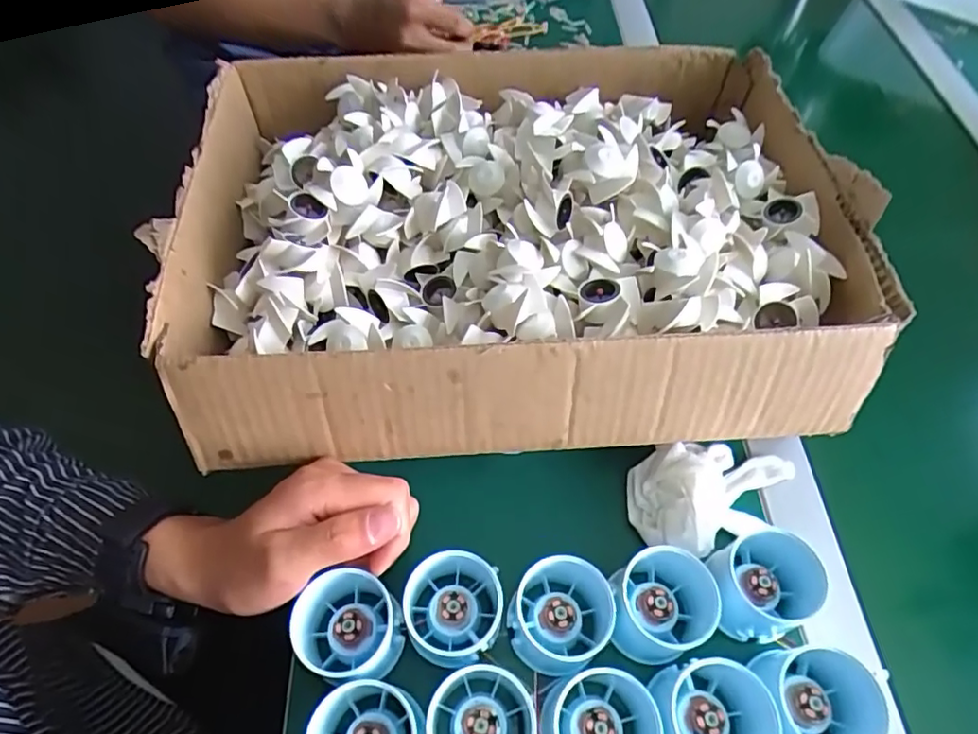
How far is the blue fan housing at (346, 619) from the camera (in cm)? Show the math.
Edge pixels: (340, 567), (340, 683)
True size ≈ 6.3 cm
Size in pixels = 683 - 567 = 116 px
Focal length ≈ 580 px
Distance = focal length · true size / size in pixels = 580 · 6.3 / 116 = 31.5 cm
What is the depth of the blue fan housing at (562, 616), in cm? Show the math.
Edge pixels: (559, 554), (559, 677)
True size ≈ 6.8 cm
Size in pixels = 677 - 554 = 123 px
Distance = focal length · true size / size in pixels = 580 · 6.8 / 123 = 32.1 cm
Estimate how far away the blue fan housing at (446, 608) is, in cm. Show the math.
Edge pixels: (452, 549), (452, 668)
True size ≈ 6.6 cm
Size in pixels = 668 - 549 = 119 px
Distance = focal length · true size / size in pixels = 580 · 6.6 / 119 = 32.2 cm
